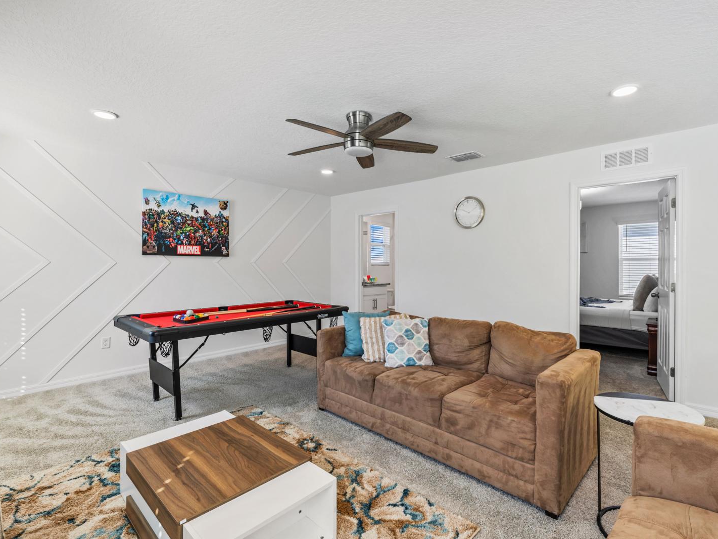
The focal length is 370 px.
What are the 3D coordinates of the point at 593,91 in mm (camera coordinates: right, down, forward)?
(1596, -1205, 2428)

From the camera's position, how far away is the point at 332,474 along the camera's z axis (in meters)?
2.16

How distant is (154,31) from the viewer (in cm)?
191

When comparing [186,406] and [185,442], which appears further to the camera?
[186,406]

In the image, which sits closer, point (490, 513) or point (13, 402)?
point (490, 513)

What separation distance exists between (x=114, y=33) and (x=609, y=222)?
8108 mm

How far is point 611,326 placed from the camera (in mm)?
4842

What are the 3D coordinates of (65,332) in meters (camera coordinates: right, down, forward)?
(-2.93, 0.64, 3.81)

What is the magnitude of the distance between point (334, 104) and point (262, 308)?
2.55m

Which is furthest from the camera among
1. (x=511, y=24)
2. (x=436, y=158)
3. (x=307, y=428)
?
(x=436, y=158)

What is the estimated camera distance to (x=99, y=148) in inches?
154

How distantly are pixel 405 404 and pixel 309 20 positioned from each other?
224 cm

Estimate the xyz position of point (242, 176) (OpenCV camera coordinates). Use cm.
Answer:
(-153, -123, 495)

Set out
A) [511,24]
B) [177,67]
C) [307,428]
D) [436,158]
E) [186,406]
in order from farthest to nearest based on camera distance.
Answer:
[436,158]
[186,406]
[307,428]
[177,67]
[511,24]

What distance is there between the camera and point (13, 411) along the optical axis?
10.4 ft

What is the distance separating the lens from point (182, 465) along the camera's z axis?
5.22 ft

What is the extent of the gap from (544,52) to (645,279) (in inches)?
176

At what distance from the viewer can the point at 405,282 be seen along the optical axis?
520 cm

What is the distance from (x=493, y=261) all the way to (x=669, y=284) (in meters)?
1.63

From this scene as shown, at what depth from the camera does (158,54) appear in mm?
2119

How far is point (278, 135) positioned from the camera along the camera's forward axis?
11.0ft

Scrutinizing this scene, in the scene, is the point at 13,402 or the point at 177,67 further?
the point at 13,402

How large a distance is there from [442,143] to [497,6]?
1.87 m
